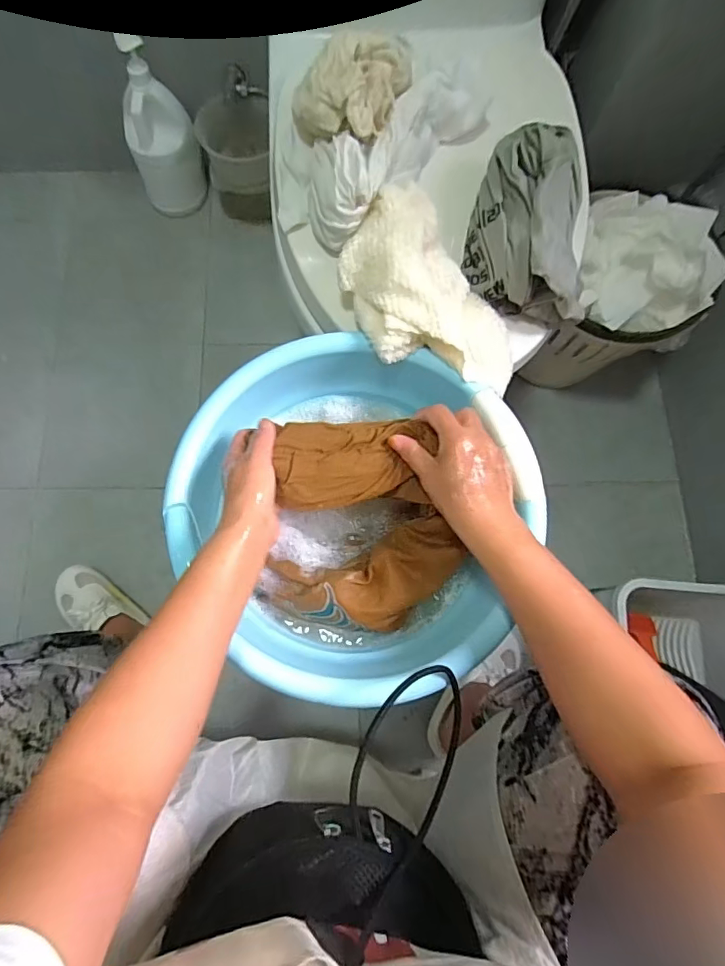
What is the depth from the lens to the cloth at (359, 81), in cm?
48.6
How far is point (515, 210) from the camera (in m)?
0.440
